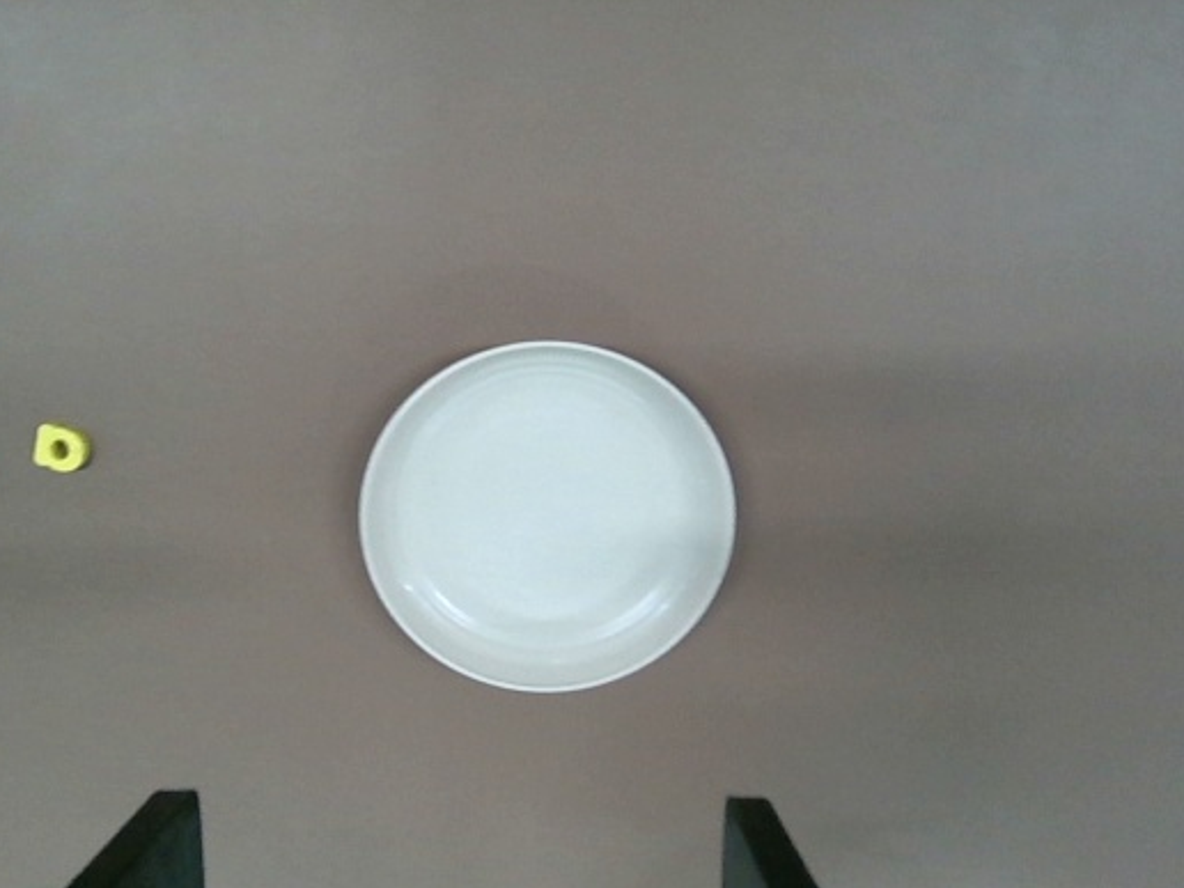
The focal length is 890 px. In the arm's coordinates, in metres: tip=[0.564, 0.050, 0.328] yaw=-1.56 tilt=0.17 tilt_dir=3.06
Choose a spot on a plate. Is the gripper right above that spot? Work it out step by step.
Plate: pixel (551, 512)
Where the gripper would land: (510, 432)
Offset right in the picture ≈ 0.022 m
Offset up in the picture ≈ -0.046 m
Picture right, in the arm's axes = (cos(yaw), sin(yaw)) = (cos(-1.56), sin(-1.56)) = (0.011, -1.000)
Picture up, in the arm's axes = (-sin(yaw), cos(yaw)) = (1.000, 0.011)
Move = offset right × picture right + offset up × picture up = 0.022 × (0.011, -1.000) + (-0.046) × (1.000, 0.011) = (-0.046, -0.023) m
New position = tip + move = (0.564, 0.050) + (-0.046, -0.023) = (0.518, 0.027) m
Length of the move = √((-0.046)² + (-0.023)²) = 0.051 m
Lined up (within 0.02 m)? 0.051 ≥ 0.02, so no
